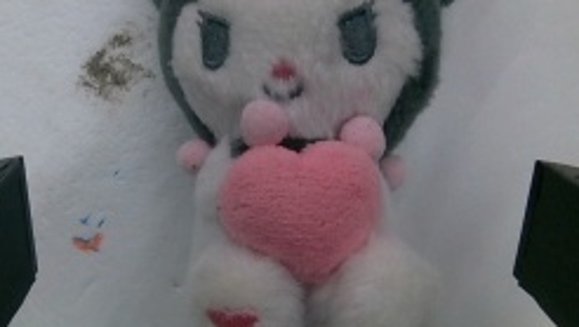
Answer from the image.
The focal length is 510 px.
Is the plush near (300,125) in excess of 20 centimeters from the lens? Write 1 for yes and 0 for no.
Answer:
0
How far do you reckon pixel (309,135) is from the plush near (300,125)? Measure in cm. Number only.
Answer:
0.3
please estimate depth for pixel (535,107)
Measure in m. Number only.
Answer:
0.150
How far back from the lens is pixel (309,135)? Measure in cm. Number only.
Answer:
10.3
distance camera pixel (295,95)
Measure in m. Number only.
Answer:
0.102
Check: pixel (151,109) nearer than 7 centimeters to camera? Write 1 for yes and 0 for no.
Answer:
0
